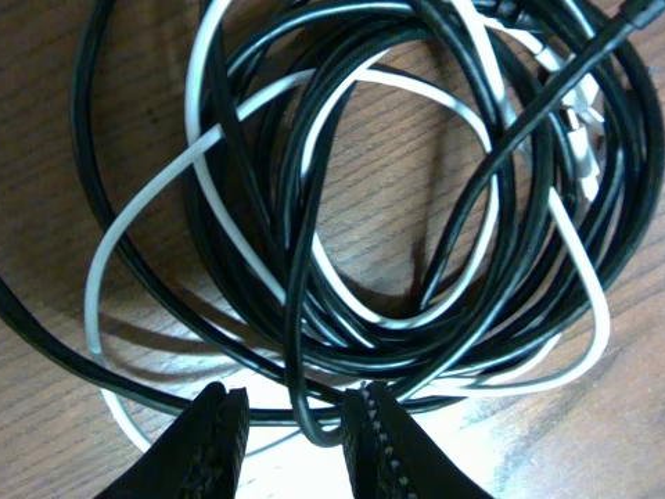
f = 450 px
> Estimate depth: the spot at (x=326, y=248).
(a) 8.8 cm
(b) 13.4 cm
b
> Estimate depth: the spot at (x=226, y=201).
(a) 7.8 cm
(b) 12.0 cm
b
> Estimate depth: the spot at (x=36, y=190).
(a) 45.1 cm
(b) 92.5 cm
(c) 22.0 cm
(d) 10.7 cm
d
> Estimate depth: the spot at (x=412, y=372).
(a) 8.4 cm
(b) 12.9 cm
b
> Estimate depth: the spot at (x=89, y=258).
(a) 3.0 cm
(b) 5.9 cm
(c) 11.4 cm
c
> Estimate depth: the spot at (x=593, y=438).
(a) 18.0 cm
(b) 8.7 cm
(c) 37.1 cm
a
